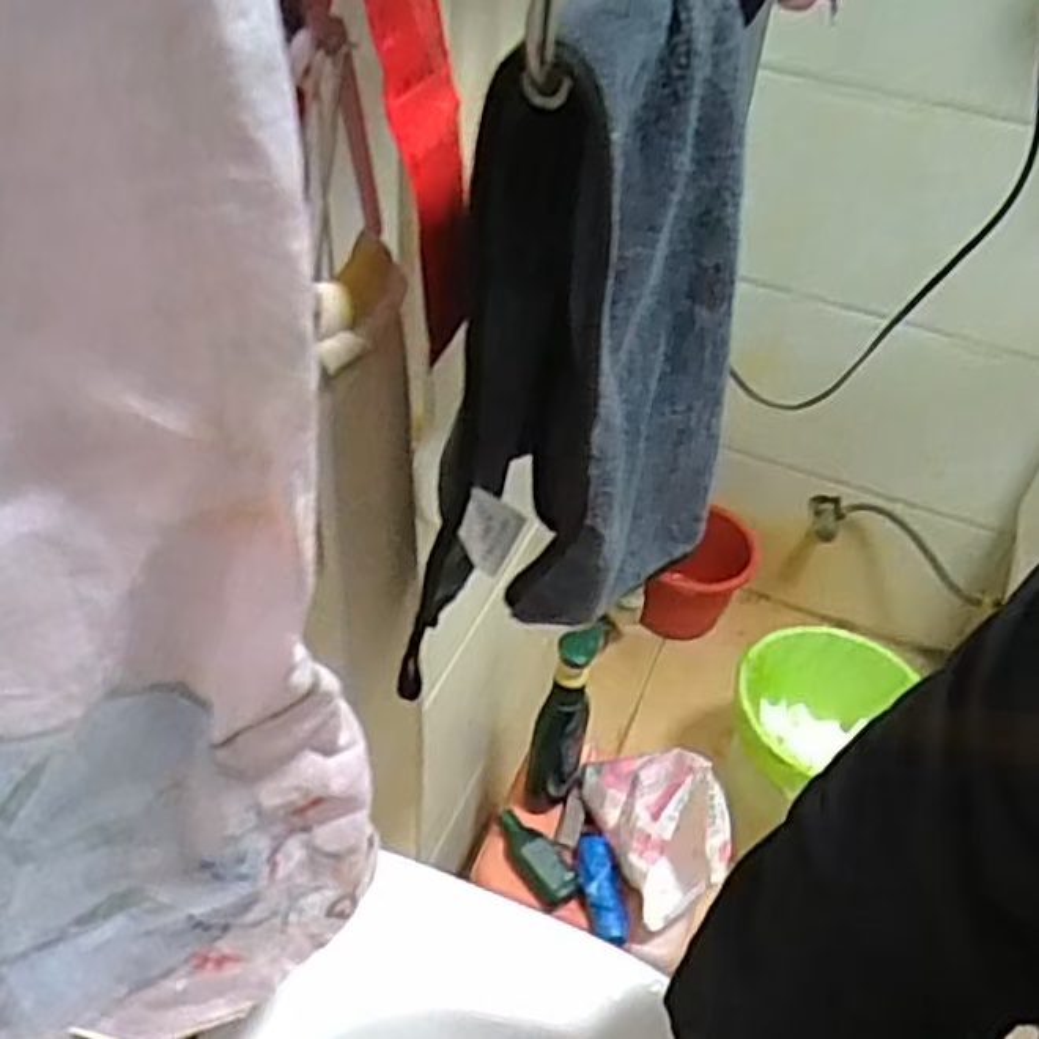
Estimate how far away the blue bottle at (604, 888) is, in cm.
110.3
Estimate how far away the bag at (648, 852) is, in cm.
110.0
